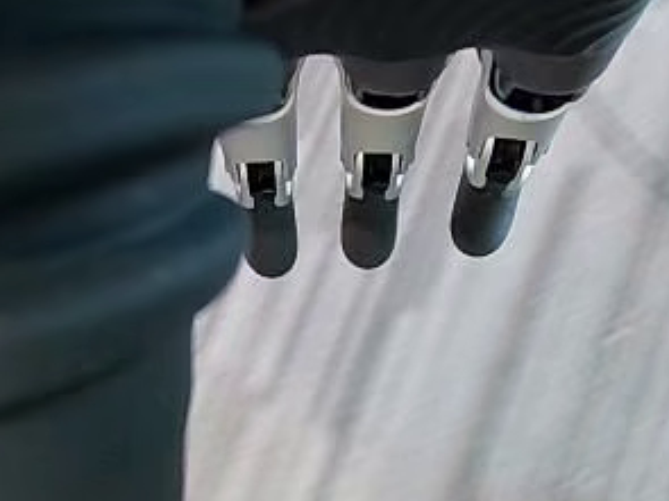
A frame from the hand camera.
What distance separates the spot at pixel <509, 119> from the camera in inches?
Roughly 5.6 inches.

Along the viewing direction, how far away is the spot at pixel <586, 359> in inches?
Roughly 21.8 inches.

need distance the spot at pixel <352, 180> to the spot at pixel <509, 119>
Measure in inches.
Roughly 1.9 inches.

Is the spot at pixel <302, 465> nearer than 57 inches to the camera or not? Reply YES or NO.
YES.

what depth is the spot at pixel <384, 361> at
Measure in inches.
Roughly 23.7 inches.

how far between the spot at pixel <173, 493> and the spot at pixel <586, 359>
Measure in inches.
Roughly 21.2 inches.

